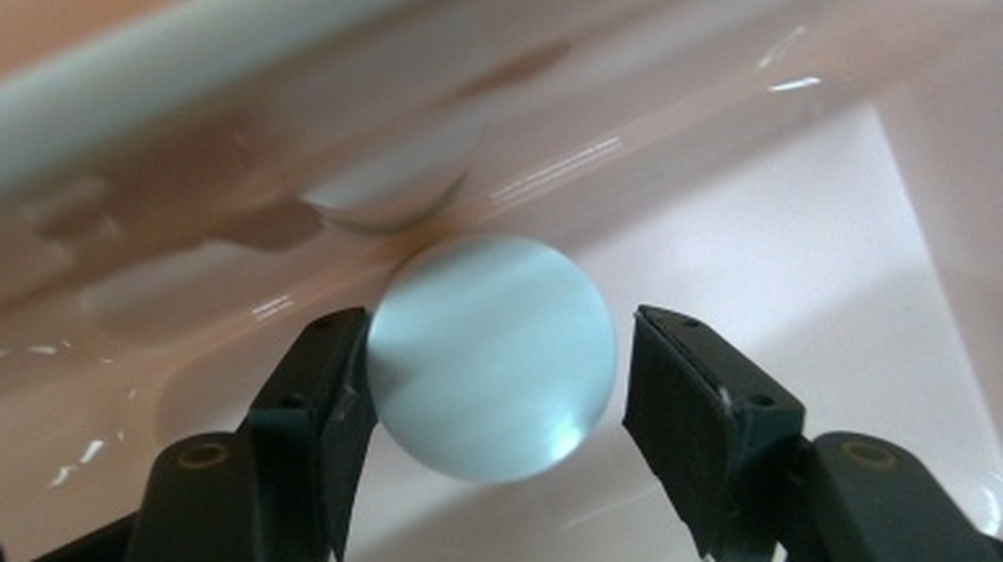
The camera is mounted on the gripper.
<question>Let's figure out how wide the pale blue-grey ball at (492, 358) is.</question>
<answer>0.039 meters</answer>
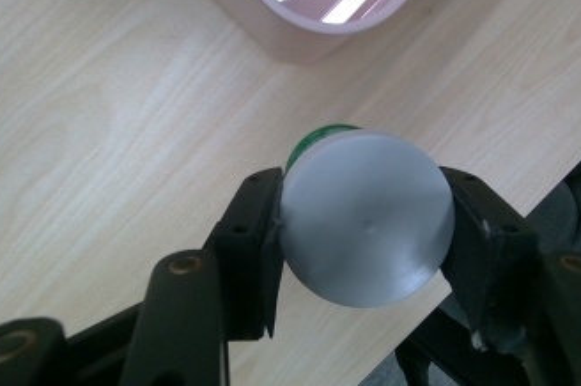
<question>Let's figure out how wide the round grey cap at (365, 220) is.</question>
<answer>0.041 meters</answer>
